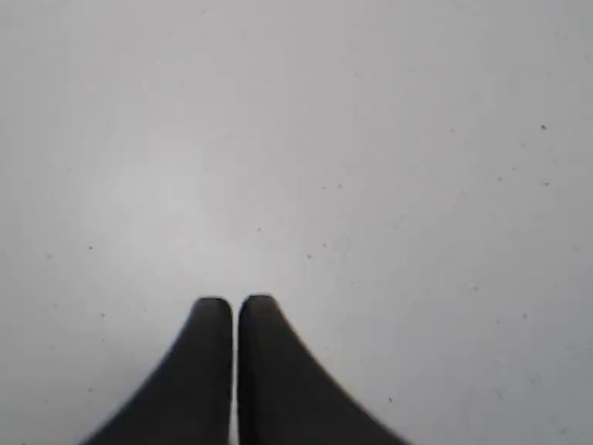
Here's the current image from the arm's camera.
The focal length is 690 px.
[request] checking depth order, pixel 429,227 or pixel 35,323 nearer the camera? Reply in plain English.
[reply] Pixel 35,323 is the nearer one.
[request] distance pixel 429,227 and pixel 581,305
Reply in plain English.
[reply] About 4.3 centimeters.
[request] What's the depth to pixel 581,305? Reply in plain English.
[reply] Depth: 19.1 centimeters.
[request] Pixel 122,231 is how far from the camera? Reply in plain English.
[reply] I'd say 16.9 centimeters.
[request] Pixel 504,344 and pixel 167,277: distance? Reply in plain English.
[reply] 8.6 centimeters or so.
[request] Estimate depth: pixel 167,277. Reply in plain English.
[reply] Depth: 16.9 centimeters.
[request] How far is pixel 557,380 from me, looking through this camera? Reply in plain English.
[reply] It's roughly 18.5 centimeters from the lens.
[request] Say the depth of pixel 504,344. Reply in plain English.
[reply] 18.4 centimeters from the camera.
